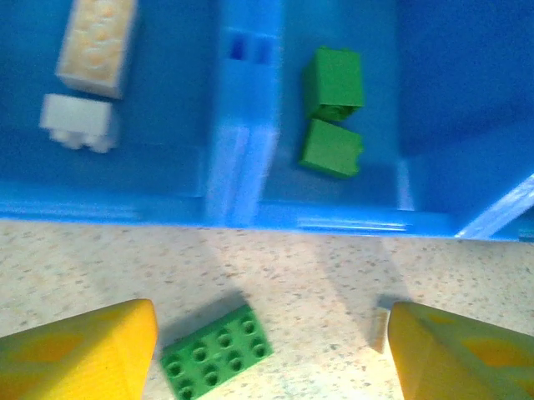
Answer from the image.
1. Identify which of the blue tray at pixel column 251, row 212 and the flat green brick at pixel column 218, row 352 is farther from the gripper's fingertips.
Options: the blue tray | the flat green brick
the flat green brick
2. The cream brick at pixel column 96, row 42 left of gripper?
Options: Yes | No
Yes
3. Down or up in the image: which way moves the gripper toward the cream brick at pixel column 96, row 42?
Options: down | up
up
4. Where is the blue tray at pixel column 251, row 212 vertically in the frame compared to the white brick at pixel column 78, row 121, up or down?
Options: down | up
down
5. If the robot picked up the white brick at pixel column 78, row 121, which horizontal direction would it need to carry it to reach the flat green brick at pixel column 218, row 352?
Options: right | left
right
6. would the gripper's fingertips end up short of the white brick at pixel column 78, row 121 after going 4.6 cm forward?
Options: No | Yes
Yes
